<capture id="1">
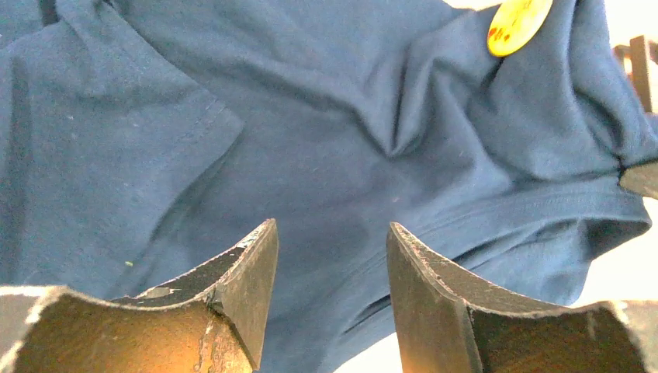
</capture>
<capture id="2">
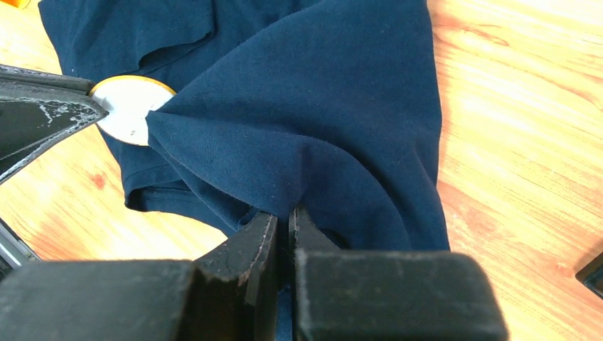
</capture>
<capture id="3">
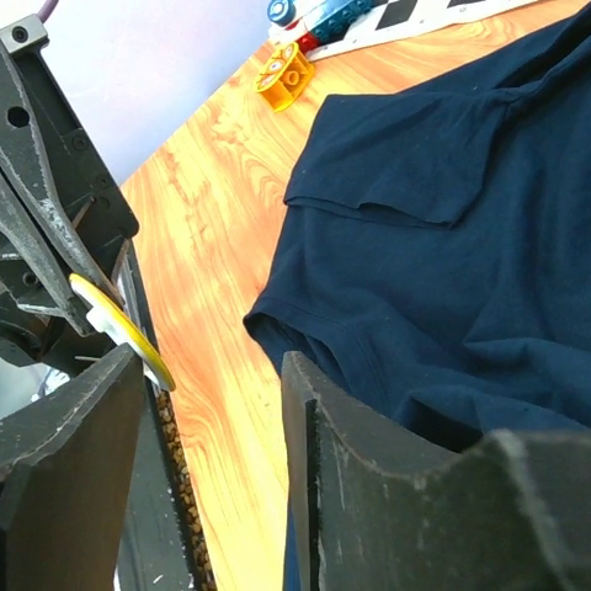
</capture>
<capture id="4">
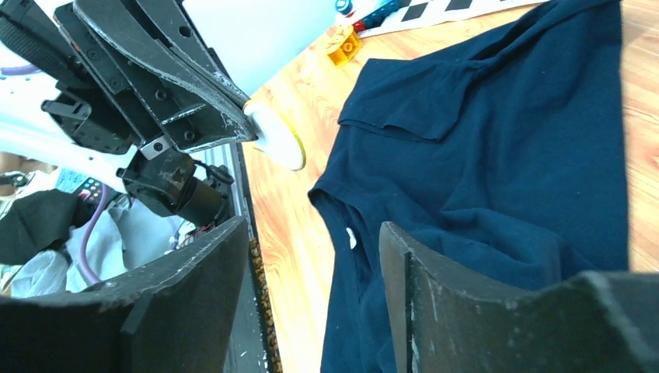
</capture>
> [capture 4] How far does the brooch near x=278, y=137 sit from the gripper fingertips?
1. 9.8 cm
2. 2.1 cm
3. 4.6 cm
3
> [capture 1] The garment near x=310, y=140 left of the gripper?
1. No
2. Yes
2
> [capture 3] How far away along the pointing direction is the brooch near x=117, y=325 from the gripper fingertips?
1.0 cm
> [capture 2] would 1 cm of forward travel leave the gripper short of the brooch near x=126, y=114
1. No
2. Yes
2
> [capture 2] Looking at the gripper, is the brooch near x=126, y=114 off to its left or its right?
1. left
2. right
1
